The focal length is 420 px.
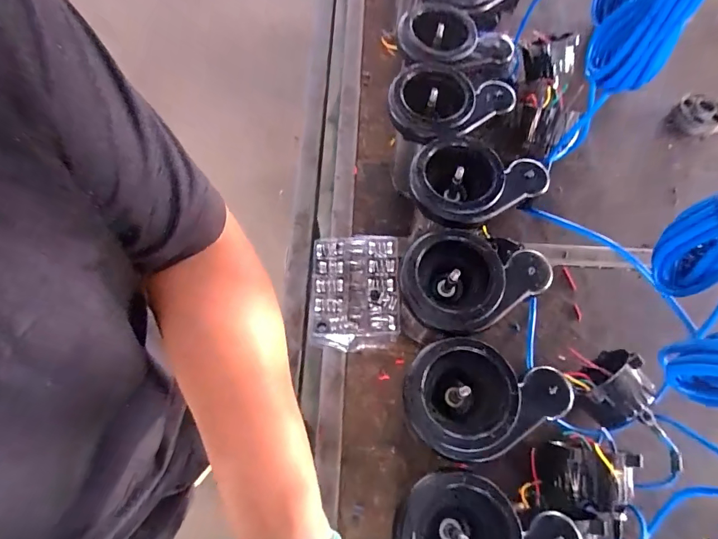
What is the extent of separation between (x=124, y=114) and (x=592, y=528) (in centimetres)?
58.1

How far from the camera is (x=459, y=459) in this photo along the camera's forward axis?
0.39 meters

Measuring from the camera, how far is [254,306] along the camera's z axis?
0.34 meters

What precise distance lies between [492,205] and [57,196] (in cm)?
40.8

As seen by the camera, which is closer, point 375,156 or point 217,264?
point 217,264

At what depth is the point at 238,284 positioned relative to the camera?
1.087 ft

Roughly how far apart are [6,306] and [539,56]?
0.85m

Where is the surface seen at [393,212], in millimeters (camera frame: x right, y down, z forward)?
(62, -100, 735)

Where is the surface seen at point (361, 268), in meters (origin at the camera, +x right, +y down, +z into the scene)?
(0.006, -0.001, 0.637)

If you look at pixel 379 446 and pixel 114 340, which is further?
pixel 379 446

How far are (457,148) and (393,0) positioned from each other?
1.626 feet

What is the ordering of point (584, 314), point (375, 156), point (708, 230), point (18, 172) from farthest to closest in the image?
point (375, 156)
point (584, 314)
point (708, 230)
point (18, 172)

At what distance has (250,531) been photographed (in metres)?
0.30

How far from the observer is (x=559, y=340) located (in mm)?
645

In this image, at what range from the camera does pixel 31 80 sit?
0.21 m

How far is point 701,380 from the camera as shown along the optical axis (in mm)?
283

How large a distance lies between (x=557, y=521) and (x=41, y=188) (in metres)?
0.46

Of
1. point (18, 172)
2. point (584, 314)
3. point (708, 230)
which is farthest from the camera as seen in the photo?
point (584, 314)

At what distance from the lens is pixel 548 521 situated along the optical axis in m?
0.37

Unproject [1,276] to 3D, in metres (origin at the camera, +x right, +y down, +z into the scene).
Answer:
(-0.159, 0.003, 0.197)

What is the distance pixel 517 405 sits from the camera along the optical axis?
1.312 feet

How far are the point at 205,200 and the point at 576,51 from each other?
0.73 m

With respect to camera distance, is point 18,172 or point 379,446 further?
point 379,446
